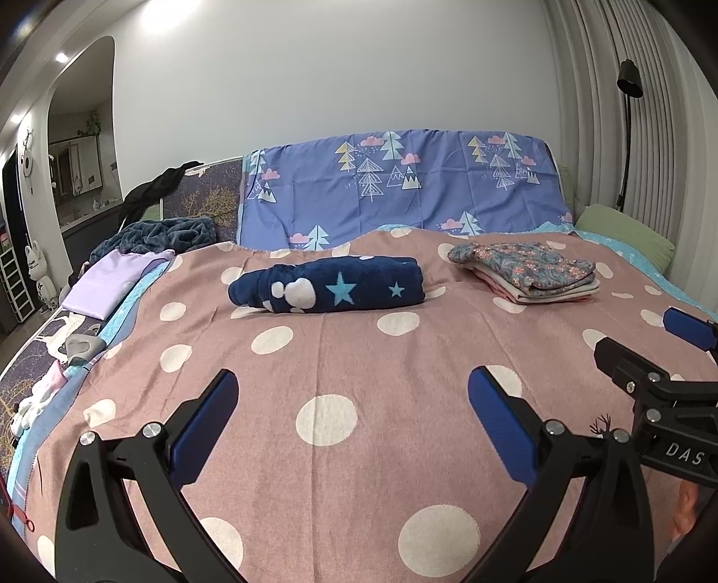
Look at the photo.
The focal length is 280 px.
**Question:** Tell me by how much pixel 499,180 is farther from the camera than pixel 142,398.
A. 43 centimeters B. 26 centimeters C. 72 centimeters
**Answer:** C. 72 centimeters

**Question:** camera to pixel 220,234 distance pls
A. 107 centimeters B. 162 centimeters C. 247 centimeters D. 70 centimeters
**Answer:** A. 107 centimeters

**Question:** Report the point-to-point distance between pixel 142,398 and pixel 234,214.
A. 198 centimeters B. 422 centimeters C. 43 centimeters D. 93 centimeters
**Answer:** D. 93 centimeters

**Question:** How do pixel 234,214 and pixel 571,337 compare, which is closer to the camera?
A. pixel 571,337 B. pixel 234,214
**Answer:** A. pixel 571,337

